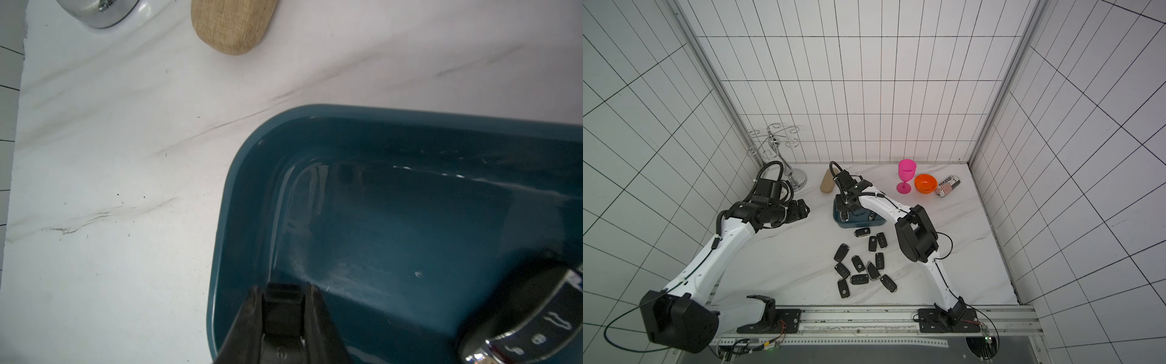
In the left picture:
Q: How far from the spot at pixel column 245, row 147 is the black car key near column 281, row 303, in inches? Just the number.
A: 2.8
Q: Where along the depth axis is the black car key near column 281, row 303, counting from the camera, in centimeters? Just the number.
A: 7.4
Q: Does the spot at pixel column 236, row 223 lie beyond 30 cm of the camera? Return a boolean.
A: false
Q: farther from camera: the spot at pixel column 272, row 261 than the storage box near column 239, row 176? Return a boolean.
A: true
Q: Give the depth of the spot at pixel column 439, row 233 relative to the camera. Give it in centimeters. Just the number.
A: 13.5
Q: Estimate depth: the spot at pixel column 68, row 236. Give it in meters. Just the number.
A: 0.254
